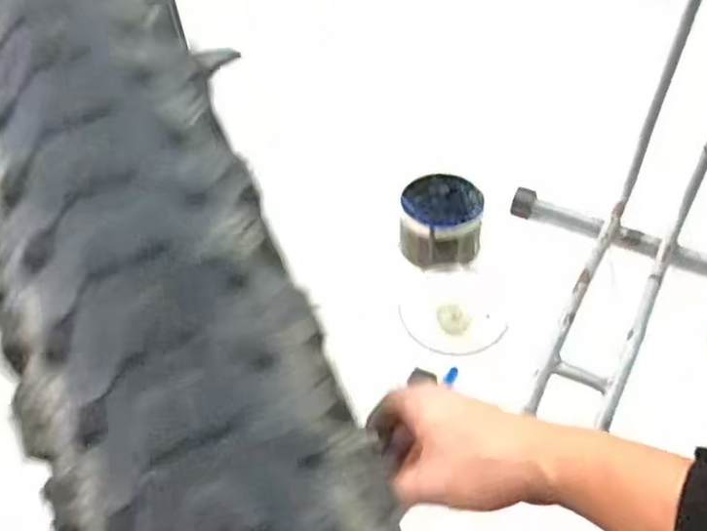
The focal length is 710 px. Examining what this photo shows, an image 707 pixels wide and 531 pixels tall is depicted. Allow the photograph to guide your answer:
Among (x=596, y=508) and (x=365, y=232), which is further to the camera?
(x=365, y=232)

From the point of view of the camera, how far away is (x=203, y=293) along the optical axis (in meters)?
0.129

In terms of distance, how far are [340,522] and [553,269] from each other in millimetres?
954

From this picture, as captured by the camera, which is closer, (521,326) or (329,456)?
(329,456)

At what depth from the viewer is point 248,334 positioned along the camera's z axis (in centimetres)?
12.8

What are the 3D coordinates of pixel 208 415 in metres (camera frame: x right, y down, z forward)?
(-0.024, 0.025, 0.120)

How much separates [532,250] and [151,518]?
40.53 inches

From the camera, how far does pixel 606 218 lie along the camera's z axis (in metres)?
1.085

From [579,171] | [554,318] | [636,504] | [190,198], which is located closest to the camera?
[190,198]

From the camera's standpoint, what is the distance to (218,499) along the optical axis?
115mm

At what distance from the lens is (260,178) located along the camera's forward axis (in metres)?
1.154

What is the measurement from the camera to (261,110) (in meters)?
1.248

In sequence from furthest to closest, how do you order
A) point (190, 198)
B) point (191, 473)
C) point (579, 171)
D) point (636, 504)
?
1. point (579, 171)
2. point (636, 504)
3. point (190, 198)
4. point (191, 473)

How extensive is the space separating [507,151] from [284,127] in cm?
38.0

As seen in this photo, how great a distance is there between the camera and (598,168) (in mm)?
1104

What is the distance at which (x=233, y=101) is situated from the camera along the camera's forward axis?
126.1 centimetres

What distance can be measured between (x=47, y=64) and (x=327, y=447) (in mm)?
101

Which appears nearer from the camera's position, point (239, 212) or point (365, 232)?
point (239, 212)

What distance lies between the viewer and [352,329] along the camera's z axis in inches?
38.79

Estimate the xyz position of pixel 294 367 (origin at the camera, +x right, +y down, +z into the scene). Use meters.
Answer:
(-0.011, 0.019, 0.130)

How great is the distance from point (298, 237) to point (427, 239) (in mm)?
220

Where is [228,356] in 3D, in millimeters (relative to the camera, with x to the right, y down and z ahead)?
(-22, 16, 125)

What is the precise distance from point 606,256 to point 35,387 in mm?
966
